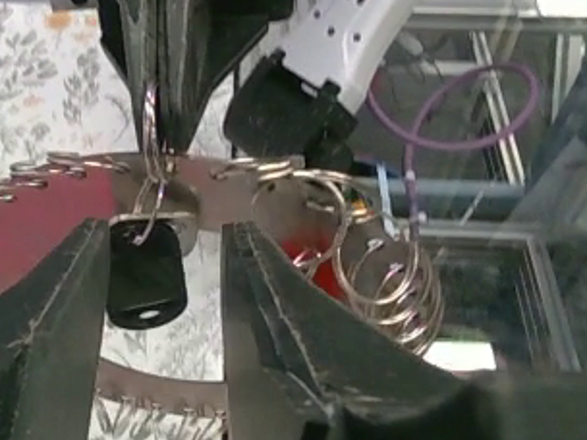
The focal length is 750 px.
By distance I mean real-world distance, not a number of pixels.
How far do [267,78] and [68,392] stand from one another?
0.43 m

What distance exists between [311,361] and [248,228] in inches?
2.27

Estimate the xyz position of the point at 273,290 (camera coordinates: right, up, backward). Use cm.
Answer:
(-0.3, -1.0, -10.6)

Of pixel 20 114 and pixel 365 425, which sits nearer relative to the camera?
pixel 365 425

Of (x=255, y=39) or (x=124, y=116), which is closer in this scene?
(x=255, y=39)

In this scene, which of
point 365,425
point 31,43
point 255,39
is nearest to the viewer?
point 365,425

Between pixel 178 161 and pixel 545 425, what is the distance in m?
0.14

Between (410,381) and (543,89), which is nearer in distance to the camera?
(410,381)

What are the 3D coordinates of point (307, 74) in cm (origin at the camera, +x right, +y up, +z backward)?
(0.9, 10.0, -51.6)

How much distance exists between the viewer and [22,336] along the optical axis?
0.09 metres

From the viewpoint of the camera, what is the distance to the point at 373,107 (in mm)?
704

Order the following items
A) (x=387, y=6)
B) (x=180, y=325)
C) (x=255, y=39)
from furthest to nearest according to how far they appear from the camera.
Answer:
(x=180, y=325), (x=387, y=6), (x=255, y=39)

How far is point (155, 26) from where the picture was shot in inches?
6.55

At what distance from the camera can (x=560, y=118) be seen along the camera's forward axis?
734 millimetres

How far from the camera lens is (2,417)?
0.07m

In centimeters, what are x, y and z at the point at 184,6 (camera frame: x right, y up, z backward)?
(-2.5, 4.8, -16.6)

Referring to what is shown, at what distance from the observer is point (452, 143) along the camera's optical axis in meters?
0.70

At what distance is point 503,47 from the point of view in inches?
31.02

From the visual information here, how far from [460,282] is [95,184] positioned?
492 millimetres

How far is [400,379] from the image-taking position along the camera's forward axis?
0.08 meters

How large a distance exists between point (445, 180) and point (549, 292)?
12.4cm

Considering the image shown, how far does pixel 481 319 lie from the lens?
0.60m

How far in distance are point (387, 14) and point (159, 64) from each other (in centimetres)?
37.3
